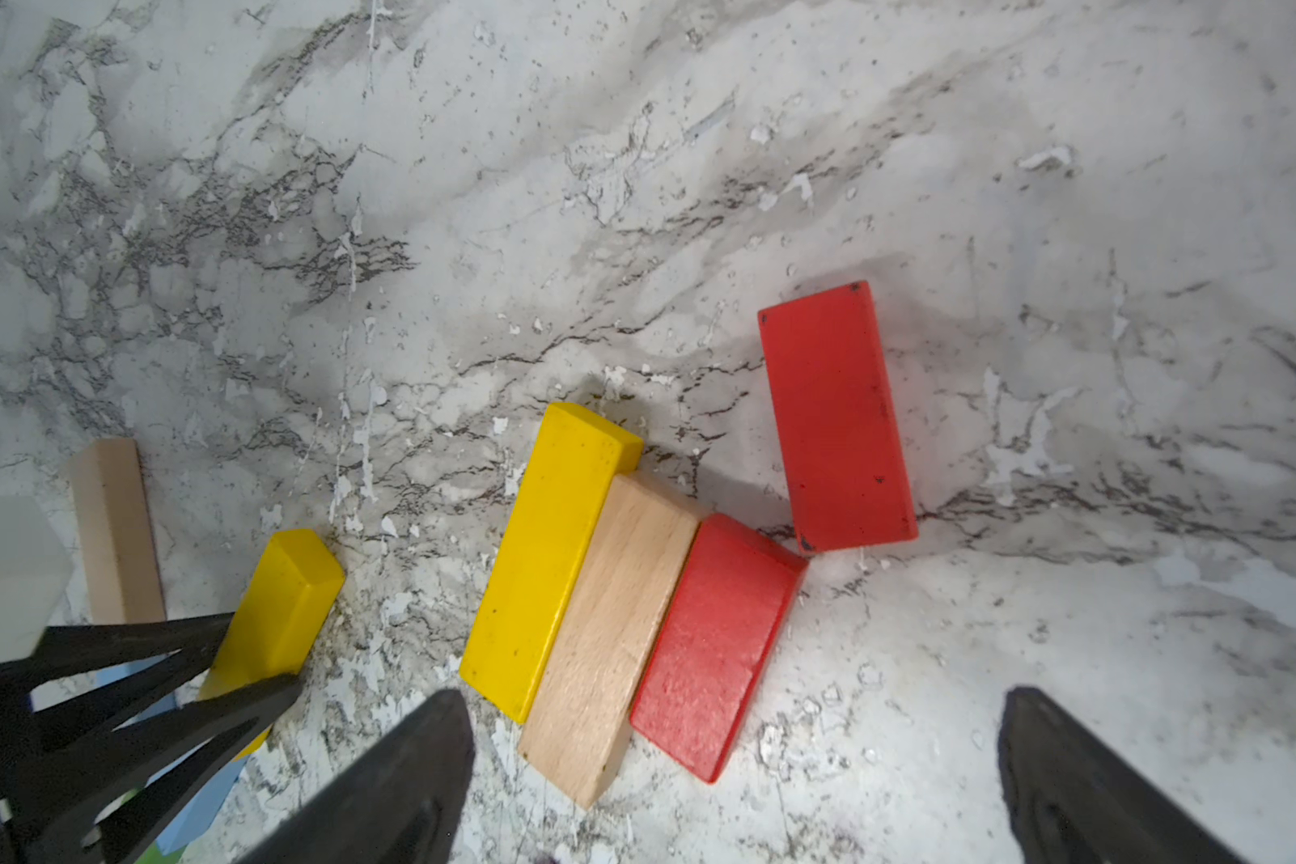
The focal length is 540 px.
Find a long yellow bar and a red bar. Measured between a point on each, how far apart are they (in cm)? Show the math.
Long yellow bar: pixel (545, 556), depth ≈ 16.8 cm
Red bar: pixel (717, 649), depth ≈ 14.9 cm
Offset in the image plane ≈ 5.7 cm
Depth offset = 16.8 - 14.9 = 1.9 cm
Straight-line distance = √(offset in the image plane² + depth offset²) = √(5.7² + 1.9²) = 6.0 cm
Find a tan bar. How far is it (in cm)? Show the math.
Pixel: (612, 632)
Edges: (555, 786), (665, 486)
Size in the image = √((665 - 555)² + (786 - 486)²) = 320 px
True size ≈ 9.3 cm
Depth = focal length × true size / size in the image = 540 × 9.3 / 320 = 15.7 cm
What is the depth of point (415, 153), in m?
0.210
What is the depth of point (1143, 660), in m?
0.124
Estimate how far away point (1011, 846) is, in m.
0.133
